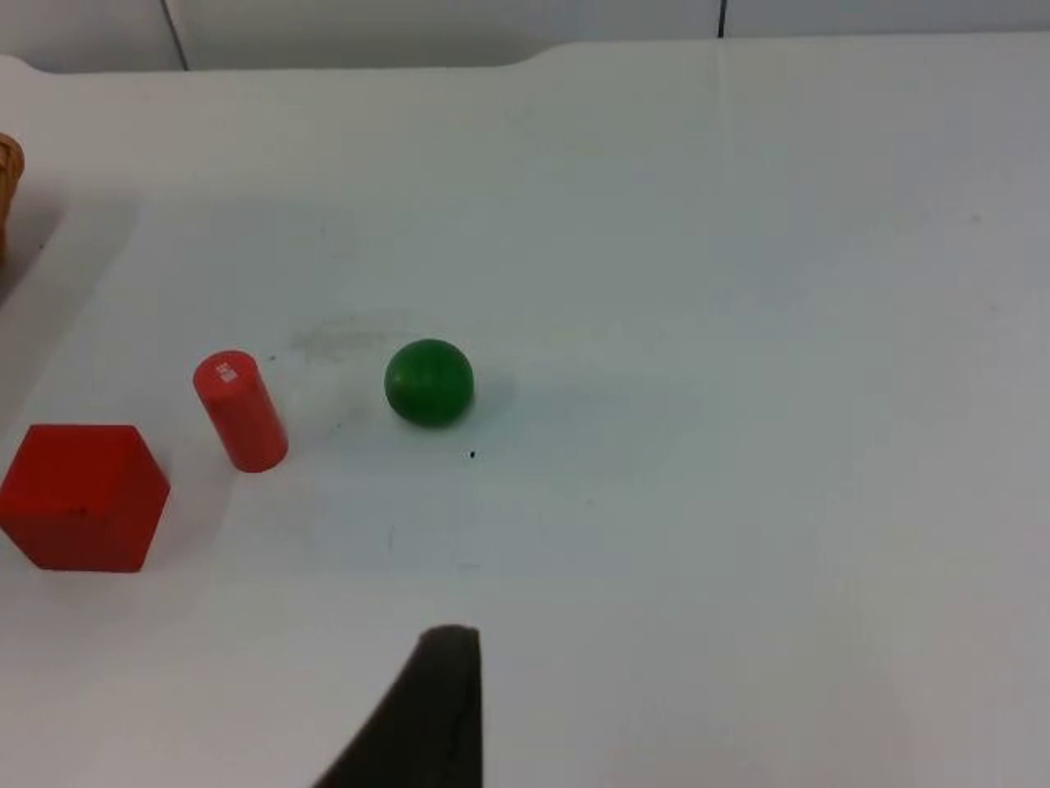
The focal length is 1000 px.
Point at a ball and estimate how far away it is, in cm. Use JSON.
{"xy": [432, 381], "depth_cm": 48.2}
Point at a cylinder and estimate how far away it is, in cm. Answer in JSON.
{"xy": [241, 412], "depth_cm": 45.9}
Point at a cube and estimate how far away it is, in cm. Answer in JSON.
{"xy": [81, 499], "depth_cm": 42.7}
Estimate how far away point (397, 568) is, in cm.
45.2
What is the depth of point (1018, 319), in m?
0.533
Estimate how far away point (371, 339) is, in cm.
55.0
